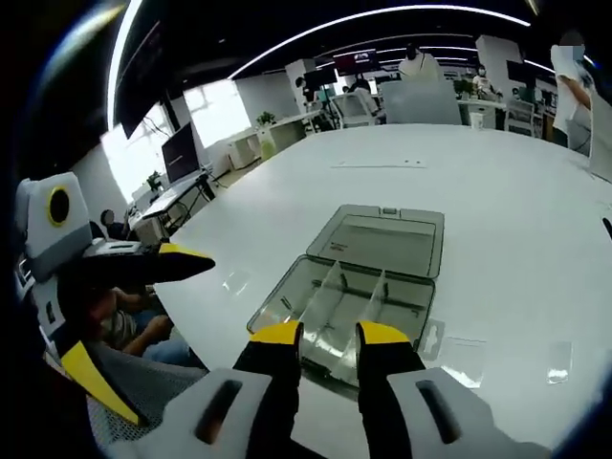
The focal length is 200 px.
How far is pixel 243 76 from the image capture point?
398.7cm

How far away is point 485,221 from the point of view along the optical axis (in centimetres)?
25.5

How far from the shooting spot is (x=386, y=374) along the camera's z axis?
6.0cm

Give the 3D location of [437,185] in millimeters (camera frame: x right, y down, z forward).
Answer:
(245, -102, 372)

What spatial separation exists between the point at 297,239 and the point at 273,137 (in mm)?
3885

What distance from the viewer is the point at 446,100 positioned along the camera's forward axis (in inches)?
31.36

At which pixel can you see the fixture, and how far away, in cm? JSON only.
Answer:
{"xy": [339, 301], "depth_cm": 23.5}

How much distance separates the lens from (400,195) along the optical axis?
381 mm

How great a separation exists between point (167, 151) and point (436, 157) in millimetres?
1145

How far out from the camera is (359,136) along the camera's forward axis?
87.2 cm

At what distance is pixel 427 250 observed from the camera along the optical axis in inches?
8.77

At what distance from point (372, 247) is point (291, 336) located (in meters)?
0.198

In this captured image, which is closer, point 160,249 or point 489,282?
point 160,249

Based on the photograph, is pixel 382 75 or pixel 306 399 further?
pixel 382 75

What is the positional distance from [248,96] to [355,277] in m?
5.941

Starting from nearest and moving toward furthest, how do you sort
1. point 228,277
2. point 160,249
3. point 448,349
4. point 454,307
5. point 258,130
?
point 160,249 → point 448,349 → point 454,307 → point 228,277 → point 258,130

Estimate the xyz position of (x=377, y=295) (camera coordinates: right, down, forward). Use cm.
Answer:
(5.3, 5.9, 18.3)

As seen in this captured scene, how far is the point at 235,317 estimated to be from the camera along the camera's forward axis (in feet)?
0.833
